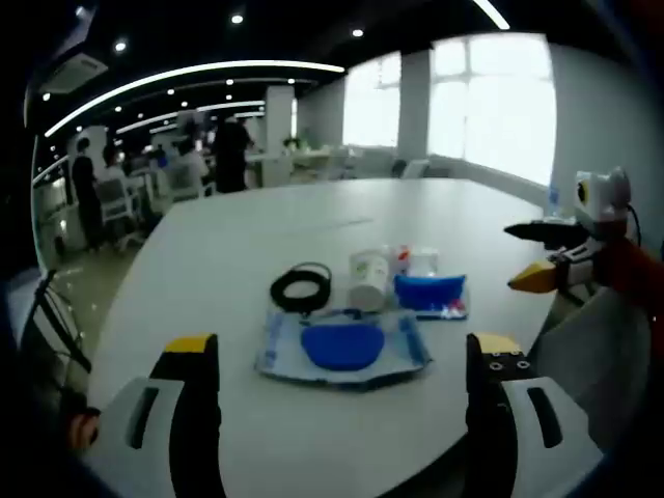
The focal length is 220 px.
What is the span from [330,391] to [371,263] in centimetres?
19.9

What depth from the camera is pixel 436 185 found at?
1.38m

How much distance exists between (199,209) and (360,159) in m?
2.42

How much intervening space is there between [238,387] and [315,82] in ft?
20.50

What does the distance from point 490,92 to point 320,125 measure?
434.5 cm

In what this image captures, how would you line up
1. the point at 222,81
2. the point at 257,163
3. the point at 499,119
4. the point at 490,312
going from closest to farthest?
the point at 490,312 → the point at 499,119 → the point at 257,163 → the point at 222,81

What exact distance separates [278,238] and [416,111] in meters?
3.11

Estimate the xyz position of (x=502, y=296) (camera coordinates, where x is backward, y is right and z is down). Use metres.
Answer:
(-0.351, 0.330, 0.107)

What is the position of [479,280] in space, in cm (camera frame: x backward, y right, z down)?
(-40.3, 30.0, 8.0)

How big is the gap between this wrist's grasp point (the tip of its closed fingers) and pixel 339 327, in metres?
0.18

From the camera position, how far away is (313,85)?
492.7 centimetres

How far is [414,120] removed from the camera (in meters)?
2.74

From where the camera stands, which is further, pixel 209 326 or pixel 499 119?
pixel 499 119

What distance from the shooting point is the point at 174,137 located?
7.016 feet

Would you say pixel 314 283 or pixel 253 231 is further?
pixel 253 231

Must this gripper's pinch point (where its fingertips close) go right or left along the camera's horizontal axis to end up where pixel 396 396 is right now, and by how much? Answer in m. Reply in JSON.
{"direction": "right", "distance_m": 0.066}

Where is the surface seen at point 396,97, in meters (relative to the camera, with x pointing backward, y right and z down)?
(-2.930, 0.912, -2.392)

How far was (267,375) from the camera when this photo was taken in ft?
0.72

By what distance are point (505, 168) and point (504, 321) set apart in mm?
2350

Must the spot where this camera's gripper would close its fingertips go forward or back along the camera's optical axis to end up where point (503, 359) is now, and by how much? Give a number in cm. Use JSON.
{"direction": "back", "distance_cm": 5.7}

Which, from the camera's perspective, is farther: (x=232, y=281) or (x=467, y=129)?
(x=467, y=129)

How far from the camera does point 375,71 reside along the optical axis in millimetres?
3119

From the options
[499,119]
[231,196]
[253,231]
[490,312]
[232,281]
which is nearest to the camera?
[490,312]

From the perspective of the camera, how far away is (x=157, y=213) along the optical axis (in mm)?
2352

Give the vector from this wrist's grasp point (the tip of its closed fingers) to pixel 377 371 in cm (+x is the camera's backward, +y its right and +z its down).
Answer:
(-9.7, 4.4, 9.7)

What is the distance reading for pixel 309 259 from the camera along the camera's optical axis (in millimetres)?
467

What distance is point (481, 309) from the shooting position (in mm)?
324
